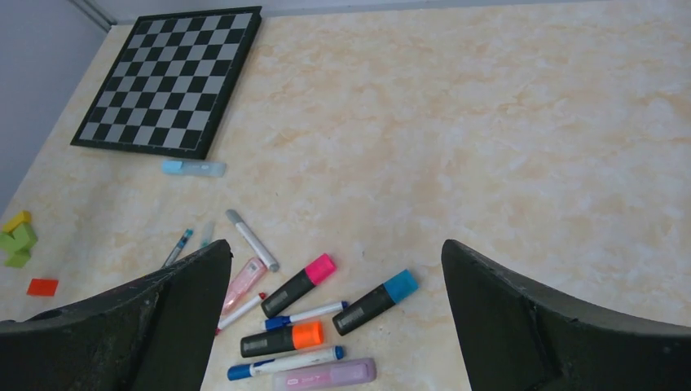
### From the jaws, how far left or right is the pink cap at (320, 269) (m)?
It comes to 0.026 metres left.

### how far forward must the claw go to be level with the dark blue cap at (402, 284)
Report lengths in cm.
The dark blue cap at (402, 284) is 9.9 centimetres ahead.

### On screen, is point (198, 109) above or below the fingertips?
In the shot, point (198, 109) is above the fingertips.

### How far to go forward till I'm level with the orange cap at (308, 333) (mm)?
62 millimetres more.

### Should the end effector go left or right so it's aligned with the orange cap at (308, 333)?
I'd say left.

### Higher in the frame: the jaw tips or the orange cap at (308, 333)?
The jaw tips are higher in the frame.

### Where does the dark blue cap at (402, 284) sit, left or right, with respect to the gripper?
The dark blue cap at (402, 284)? right.

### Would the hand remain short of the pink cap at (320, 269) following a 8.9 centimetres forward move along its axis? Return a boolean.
True

